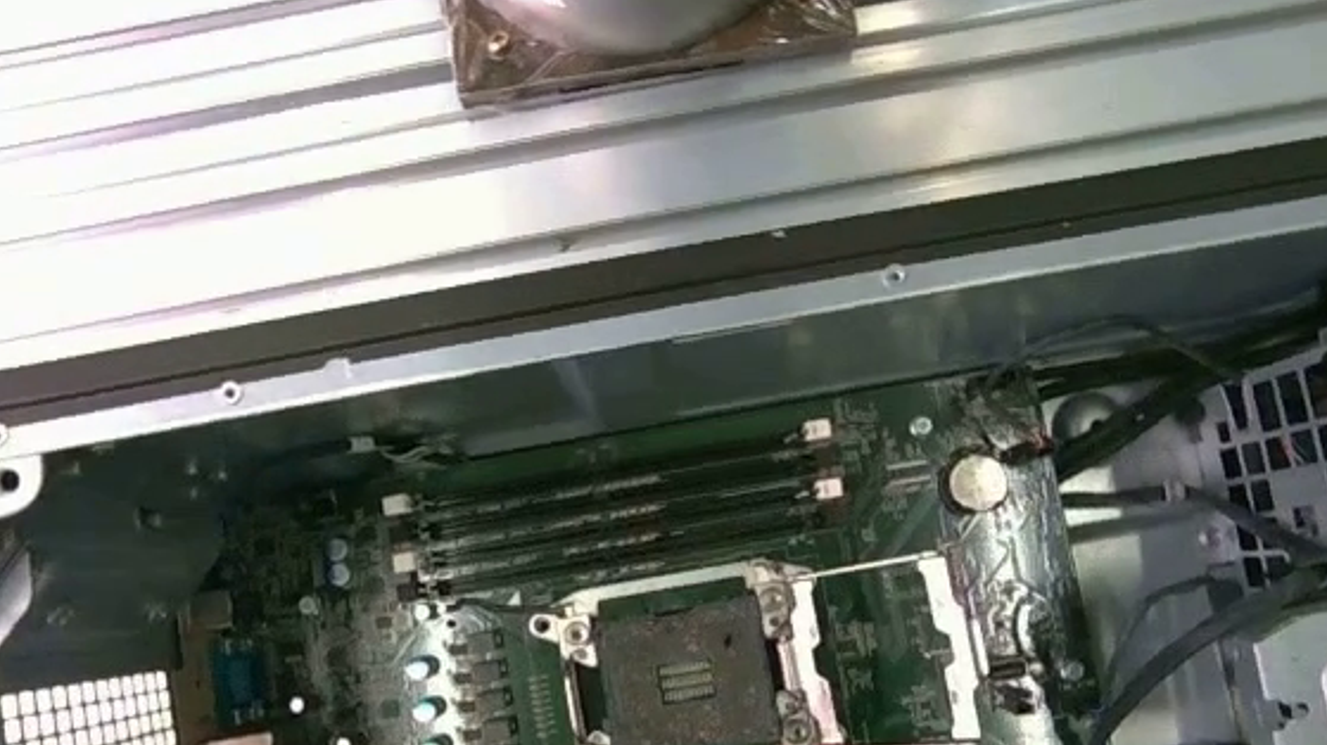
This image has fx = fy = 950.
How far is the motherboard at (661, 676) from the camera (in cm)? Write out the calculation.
Actual size ≈ 30.8 cm
Edges: (212, 676), (1093, 676)
Size in pixels = 1093 − 212 = 881 px
Distance = focal length × actual size ÷ size in pixels = 950 × 30.8 ÷ 881 = 33.2 cm
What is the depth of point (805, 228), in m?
0.191
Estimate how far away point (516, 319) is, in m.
0.192
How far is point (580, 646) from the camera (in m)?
0.330
